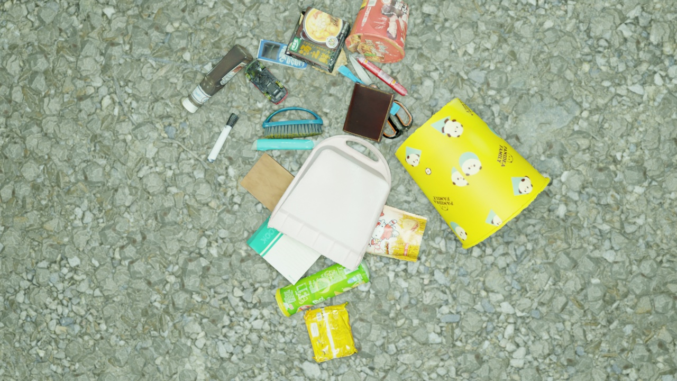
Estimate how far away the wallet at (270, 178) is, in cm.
116.3
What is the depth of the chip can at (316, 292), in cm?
113.4
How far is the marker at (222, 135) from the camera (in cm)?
116.8
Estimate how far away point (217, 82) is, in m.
1.114
